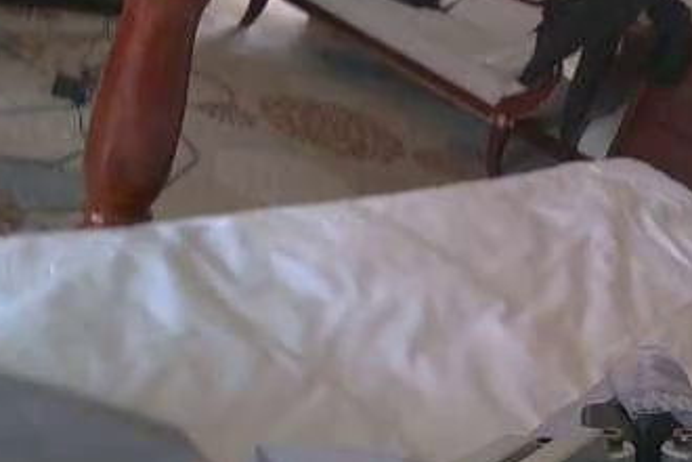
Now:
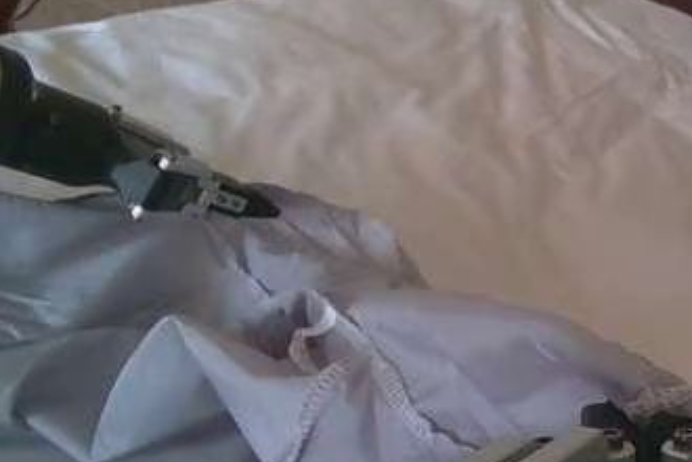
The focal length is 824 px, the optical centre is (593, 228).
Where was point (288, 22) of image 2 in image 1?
[391, 227]
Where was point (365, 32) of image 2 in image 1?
[461, 241]
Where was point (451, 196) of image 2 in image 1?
[522, 415]
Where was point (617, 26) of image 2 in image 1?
out of view
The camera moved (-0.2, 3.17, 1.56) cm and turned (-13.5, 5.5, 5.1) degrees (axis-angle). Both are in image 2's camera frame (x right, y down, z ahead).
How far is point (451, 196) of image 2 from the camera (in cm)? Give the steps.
In image 1: (522, 415)
Lens distortion: small
Without the rotation = (522, 415) rotated by (13.5, -5.5, -5.1) degrees = (452, 228)
Parallax in y = 228 − 196 = 32 px
Pixels from centre = 228 − 228 = 0 px
Depth = (focal length × move down − pixels from centre × move ahead) / parallax = (824 × 3.17 − 0 × 1.56) / 32 = (2612.08 − 0) / 32 = 2612.08 / 32 = 81.6 cm
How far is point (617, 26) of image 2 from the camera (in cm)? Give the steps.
In image 1: out of view, so can't triangulate
Depth ≈ 153.4 cm
